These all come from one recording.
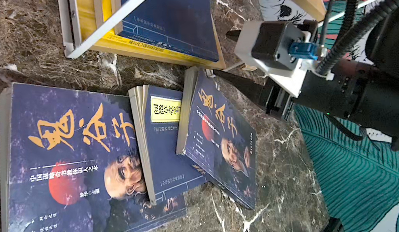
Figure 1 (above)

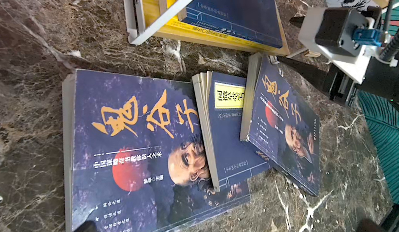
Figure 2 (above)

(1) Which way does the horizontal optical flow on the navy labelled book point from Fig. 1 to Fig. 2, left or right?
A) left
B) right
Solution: B) right
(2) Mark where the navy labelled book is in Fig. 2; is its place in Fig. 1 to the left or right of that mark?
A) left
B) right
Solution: A) left
